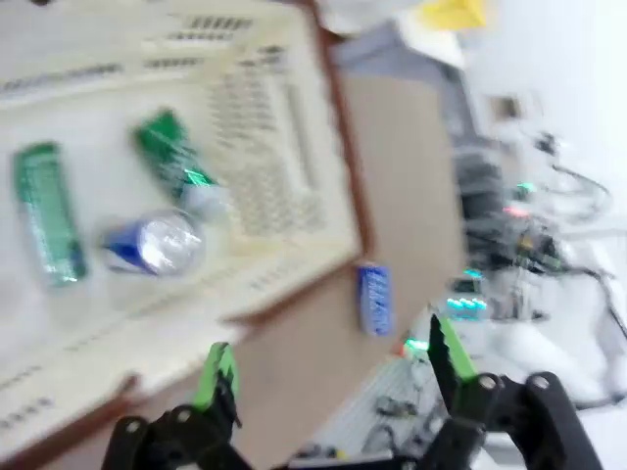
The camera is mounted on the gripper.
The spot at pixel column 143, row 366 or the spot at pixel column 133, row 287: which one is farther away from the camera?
the spot at pixel column 133, row 287

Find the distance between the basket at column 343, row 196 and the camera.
30.9 centimetres

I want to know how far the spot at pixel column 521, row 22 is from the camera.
294.9 centimetres

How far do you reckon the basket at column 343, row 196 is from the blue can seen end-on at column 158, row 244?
16.2 centimetres

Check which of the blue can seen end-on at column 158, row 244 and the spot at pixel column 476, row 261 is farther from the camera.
the spot at pixel column 476, row 261

